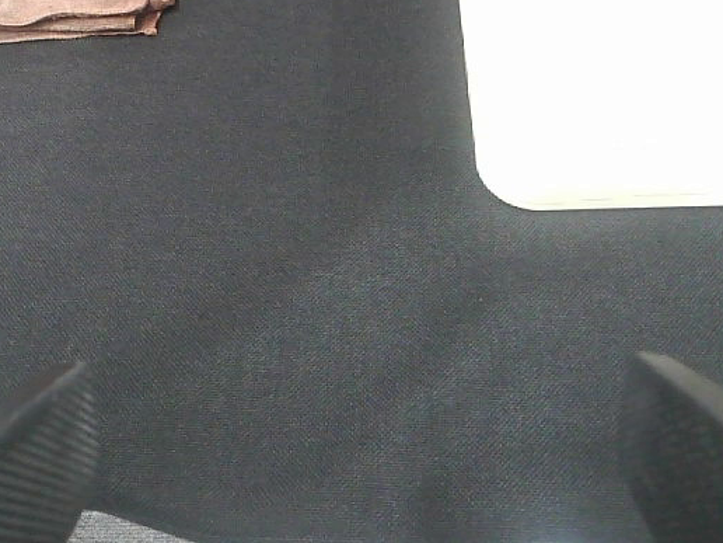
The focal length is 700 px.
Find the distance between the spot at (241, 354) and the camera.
About 362 millimetres.
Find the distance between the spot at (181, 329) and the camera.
About 370 millimetres.
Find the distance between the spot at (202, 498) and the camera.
About 328 millimetres.
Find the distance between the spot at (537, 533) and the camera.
About 316 millimetres.
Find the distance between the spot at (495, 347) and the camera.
About 360 millimetres.
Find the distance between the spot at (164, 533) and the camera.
About 321 millimetres.
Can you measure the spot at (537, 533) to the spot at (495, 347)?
About 88 millimetres.
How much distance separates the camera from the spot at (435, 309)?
About 371 millimetres.
